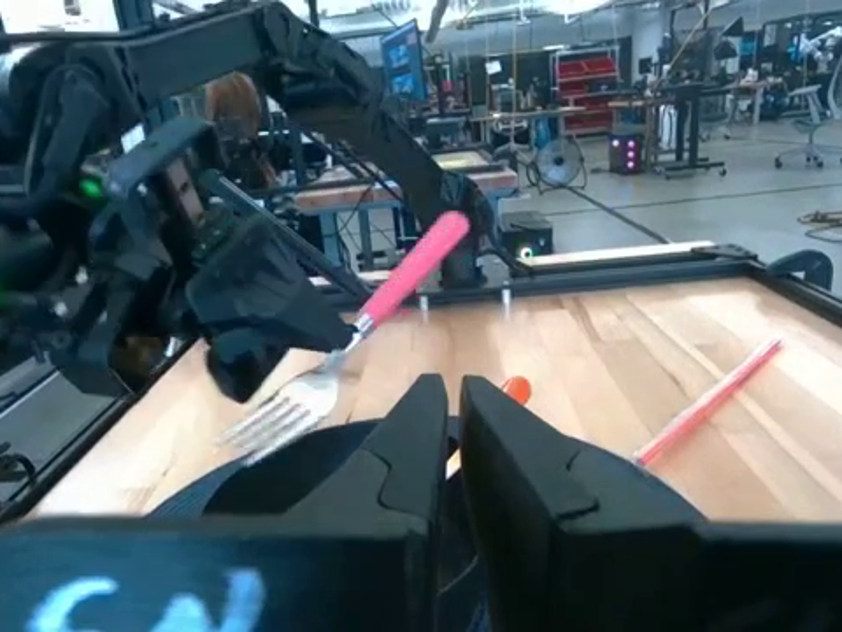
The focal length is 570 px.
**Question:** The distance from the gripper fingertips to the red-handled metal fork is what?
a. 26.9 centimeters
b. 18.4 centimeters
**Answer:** a.

